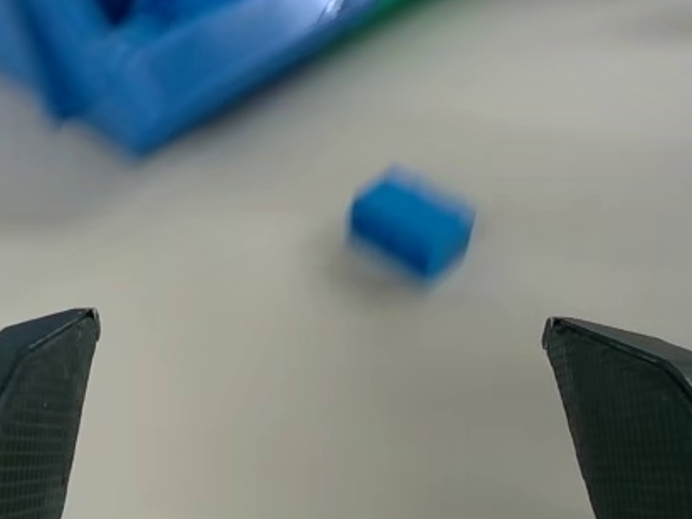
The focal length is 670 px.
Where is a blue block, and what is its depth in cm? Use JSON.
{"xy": [410, 224], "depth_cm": 18.9}
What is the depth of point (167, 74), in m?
0.214
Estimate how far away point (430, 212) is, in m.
0.192
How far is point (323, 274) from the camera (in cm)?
20.2
